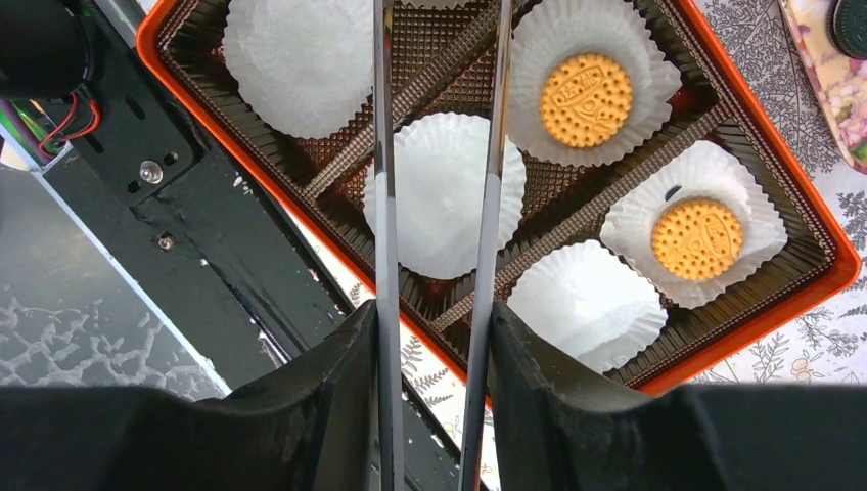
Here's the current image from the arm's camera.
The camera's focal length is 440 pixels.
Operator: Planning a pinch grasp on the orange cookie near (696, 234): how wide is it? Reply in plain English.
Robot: The orange cookie near (696, 234) has a width of 4.9 centimetres.
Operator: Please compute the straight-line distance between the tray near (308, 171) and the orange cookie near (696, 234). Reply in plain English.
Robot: From the tray near (308, 171) to the orange cookie near (696, 234) it is 22.8 centimetres.
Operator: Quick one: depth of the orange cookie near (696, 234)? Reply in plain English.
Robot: The range from the camera to the orange cookie near (696, 234) is 25.6 centimetres.
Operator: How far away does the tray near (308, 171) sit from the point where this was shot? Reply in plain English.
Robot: From the lens, the tray near (308, 171) is about 25.1 centimetres away.
